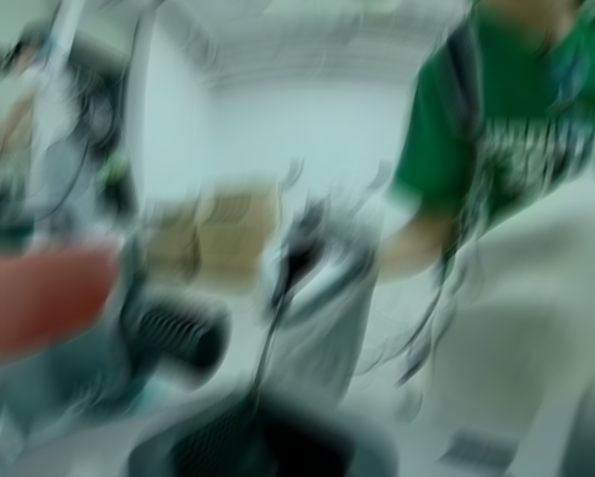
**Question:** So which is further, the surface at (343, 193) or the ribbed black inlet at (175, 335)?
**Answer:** surface at (343, 193)

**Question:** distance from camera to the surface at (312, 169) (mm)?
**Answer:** 2836

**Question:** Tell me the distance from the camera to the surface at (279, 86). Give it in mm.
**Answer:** 2744

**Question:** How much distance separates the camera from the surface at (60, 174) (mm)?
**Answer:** 558

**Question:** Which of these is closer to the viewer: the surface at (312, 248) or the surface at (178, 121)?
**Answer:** surface at (312, 248)

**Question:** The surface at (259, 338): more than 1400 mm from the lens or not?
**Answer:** no

